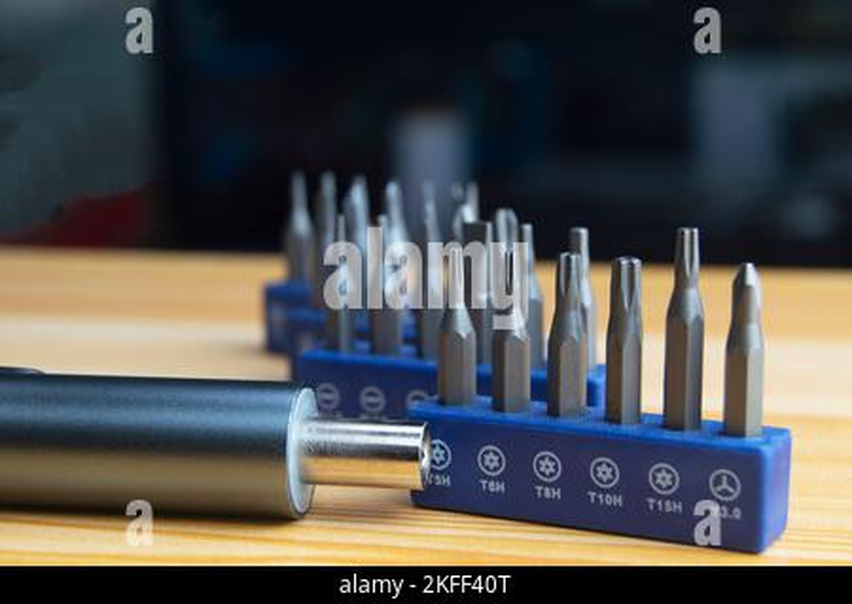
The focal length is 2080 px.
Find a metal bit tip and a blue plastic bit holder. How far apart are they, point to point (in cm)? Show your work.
Metal bit tip: pixel (745, 356), depth ~ 22.0 cm
Blue plastic bit holder: pixel (610, 474), depth ~ 22.2 cm
Gap across the image ~ 1.9 cm
Depth gap = 22.2 - 22.0 = 0.2 cm
Straight-line distance = sqrt(gap across the image**2 + depth gap**2) = sqrt(1.9**2 + 0.2**2) = 1.9 cm
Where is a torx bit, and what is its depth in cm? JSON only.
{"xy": [684, 337], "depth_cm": 22.3}
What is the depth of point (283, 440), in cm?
22.4
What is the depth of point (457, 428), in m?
0.231
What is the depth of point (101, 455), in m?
0.226
